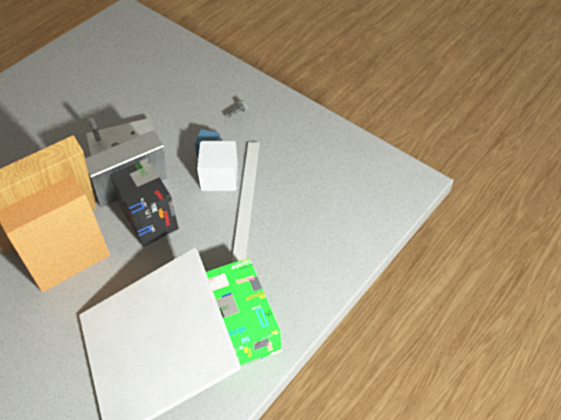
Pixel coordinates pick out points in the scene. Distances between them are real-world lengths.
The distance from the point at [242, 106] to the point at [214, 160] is 14.8 cm.
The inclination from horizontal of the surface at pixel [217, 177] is 90 deg.
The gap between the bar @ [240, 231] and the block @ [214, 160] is 0.9 cm.
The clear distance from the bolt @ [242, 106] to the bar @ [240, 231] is 5.8 cm.
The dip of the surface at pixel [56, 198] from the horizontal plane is 0 deg.
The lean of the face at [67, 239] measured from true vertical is 0 deg.
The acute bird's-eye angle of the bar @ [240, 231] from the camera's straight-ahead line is 5 deg.
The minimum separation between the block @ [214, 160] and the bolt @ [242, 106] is 8.6 cm.
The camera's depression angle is 54 deg.
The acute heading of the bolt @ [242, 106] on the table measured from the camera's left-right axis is 44 deg.
